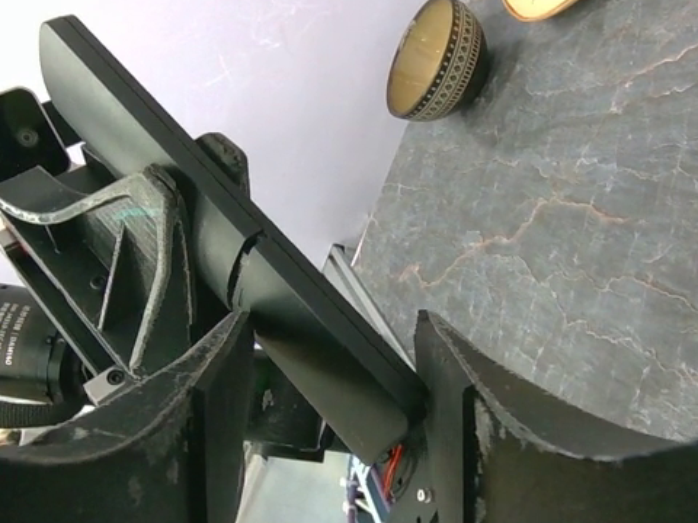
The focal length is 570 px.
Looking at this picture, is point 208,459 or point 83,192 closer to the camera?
point 208,459

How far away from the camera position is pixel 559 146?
39.1cm

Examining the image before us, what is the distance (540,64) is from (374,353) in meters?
0.38

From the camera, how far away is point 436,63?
466mm

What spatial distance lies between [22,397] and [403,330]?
12.85 inches

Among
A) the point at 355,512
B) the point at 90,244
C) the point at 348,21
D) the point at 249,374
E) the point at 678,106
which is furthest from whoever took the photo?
the point at 348,21

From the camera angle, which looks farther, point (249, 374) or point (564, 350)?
point (564, 350)

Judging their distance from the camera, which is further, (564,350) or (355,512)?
(355,512)

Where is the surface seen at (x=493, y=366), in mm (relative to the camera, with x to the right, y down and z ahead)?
(26, 19, 104)

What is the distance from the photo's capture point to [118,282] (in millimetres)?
179

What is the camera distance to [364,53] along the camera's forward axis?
66.1 cm

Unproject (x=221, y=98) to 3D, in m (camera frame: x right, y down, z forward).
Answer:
(-0.145, -0.186, 0.643)

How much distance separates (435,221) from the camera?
0.52m

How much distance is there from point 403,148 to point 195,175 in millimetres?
506

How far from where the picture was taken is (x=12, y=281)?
67.3 centimetres

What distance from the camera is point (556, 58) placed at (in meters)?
0.42

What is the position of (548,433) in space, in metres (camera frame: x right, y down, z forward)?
(0.026, 0.022, 0.073)

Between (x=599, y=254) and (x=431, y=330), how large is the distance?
0.795 ft

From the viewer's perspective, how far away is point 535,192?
40.2 cm

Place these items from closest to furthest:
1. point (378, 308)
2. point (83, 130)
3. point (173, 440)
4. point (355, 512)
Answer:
point (173, 440) → point (83, 130) → point (355, 512) → point (378, 308)

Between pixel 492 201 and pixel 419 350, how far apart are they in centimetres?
33.3

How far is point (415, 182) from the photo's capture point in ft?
1.90

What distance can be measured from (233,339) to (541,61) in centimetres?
39.5
